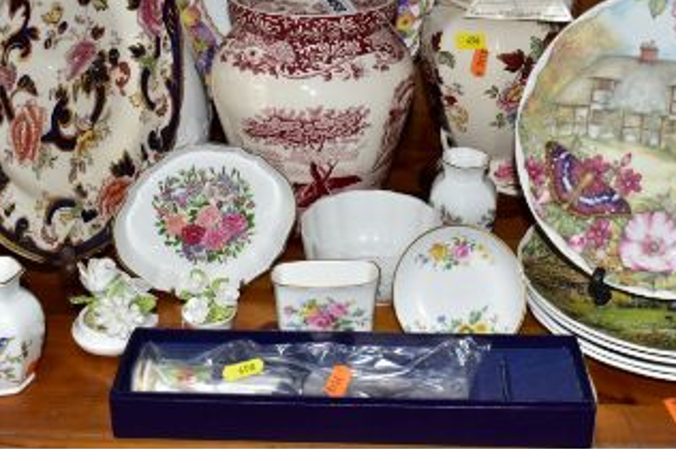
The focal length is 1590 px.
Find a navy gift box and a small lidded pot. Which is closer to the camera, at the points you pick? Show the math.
Navy gift box: at (486, 420), depth: about 102.7 cm
Small lidded pot: at (315, 75), depth: about 115.2 cm
Comparison: 102.7 < 115.2
Answer: navy gift box
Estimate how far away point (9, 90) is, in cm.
111.4
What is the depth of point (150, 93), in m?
1.22
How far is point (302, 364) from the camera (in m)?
1.09
